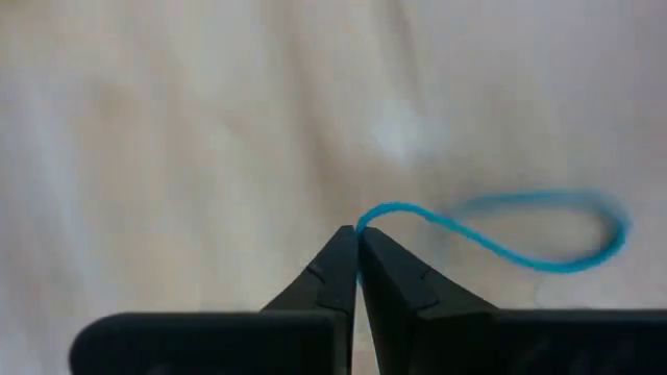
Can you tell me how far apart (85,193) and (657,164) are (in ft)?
0.777

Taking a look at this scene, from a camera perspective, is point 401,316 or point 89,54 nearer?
point 401,316

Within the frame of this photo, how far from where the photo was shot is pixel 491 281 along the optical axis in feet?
0.371

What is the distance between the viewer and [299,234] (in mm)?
136

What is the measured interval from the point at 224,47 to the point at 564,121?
0.393 ft

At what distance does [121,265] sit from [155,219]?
0.042m

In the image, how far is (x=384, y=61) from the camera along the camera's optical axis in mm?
111

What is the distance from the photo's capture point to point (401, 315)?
6.5 cm

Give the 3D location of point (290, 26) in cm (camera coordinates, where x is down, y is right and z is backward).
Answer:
(-5.7, -1.5, -12.0)

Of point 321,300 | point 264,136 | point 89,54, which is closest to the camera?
point 321,300

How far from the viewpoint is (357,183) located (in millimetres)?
123

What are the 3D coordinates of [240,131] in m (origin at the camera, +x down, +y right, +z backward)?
(-0.022, -0.037, -0.136)

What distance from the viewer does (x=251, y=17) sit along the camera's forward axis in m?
0.125

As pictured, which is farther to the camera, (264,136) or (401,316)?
(264,136)

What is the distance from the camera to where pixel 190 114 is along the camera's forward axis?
0.143 m

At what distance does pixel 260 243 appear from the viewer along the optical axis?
0.144 meters

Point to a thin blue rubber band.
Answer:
(522, 234)

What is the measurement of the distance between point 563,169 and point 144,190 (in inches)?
6.74
